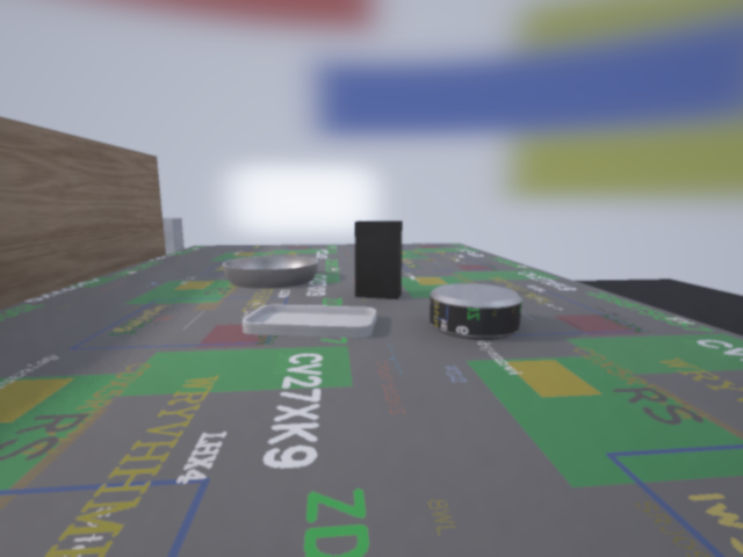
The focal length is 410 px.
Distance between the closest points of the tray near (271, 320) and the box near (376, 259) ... 82 mm
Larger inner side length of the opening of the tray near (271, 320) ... 117 mm
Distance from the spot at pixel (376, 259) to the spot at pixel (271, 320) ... 156 mm
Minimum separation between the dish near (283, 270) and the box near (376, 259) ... 93 mm
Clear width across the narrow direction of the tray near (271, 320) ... 64 mm
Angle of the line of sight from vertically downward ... 79 degrees
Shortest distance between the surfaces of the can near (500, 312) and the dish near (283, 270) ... 232 mm
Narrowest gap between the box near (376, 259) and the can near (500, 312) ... 85 mm
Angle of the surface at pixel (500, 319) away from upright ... 0 degrees
